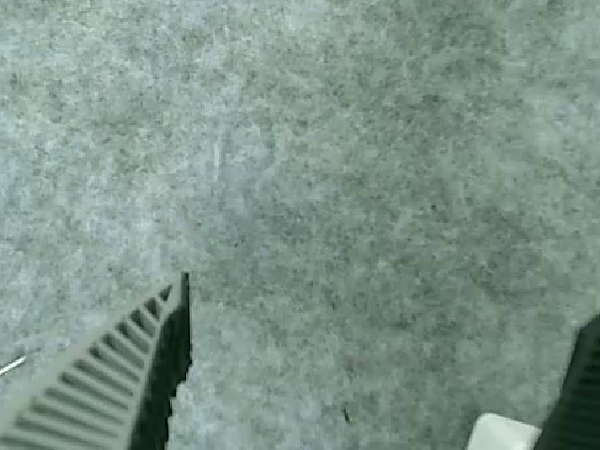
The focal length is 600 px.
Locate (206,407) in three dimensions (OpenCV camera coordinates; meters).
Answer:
(-0.022, 0.043, 0.145)

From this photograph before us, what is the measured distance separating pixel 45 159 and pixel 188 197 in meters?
0.034

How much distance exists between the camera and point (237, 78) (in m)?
0.136

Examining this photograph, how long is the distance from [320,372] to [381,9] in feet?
0.283

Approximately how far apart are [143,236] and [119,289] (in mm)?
14

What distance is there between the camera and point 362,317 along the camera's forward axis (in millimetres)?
145

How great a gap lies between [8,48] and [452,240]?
0.111 metres

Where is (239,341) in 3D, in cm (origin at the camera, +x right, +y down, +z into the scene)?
(-1.4, 2.7, 14.3)

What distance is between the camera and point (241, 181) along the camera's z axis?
0.138 m

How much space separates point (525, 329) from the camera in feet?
0.493

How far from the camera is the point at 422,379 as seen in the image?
0.491ft

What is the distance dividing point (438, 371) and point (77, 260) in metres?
0.089

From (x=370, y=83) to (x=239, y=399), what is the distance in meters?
0.081

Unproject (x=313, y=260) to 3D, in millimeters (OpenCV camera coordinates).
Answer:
(3, 8, 142)

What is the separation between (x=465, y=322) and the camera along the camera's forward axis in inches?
5.83

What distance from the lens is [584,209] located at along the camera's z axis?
147 mm

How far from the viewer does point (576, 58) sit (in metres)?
0.144

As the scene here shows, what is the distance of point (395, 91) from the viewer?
140 mm
